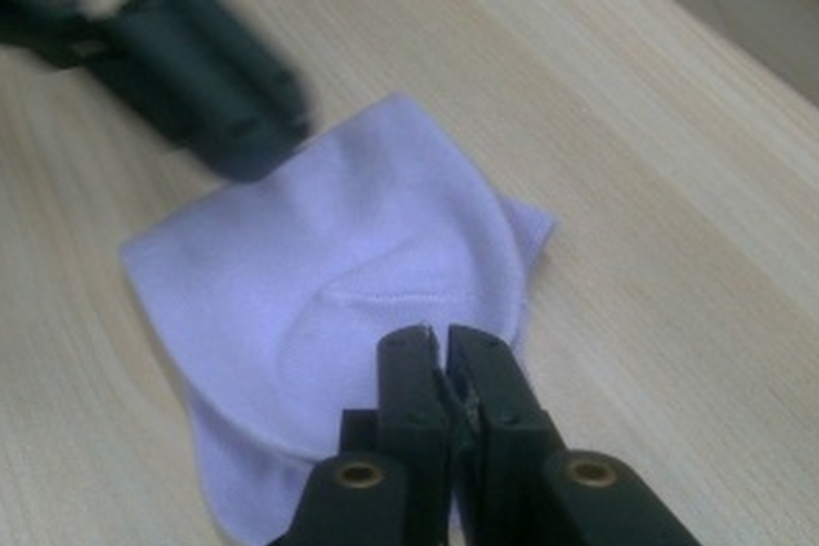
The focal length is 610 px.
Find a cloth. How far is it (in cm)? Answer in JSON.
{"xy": [349, 263], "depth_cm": 11.5}
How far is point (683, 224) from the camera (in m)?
0.152
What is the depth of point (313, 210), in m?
0.125
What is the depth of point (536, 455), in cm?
6.8
